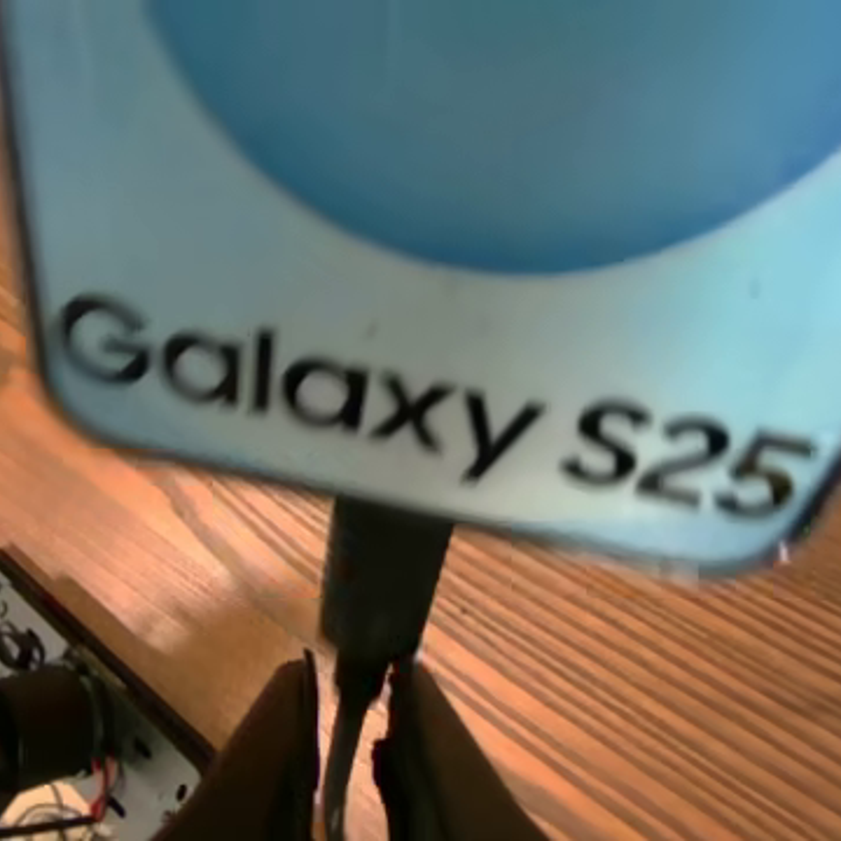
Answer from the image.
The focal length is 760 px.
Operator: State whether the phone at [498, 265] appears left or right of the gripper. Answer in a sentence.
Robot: With respect to the fingers, the phone at [498, 265] is located on the right.
